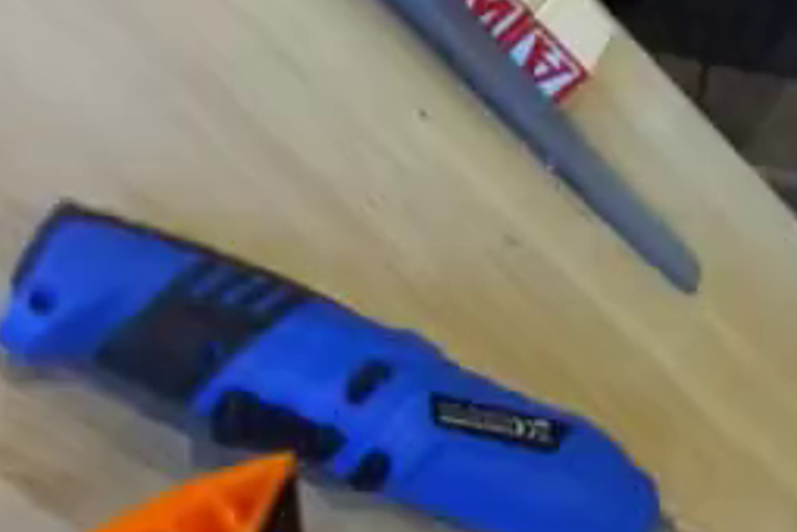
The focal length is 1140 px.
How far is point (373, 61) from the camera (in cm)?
39.5
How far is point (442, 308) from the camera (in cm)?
38.5
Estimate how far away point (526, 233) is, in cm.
42.0
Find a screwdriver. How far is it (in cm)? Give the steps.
Position in the image: (317, 389)
Endpoints: (13, 272), (667, 514)
Apparent size = √((667 - 13)² + (514 - 272)²) = 697 px
Real size ≈ 20.1 cm
Depth = focal length · real size / apparent size = 1140 · 20.1 / 697 = 32.9 cm
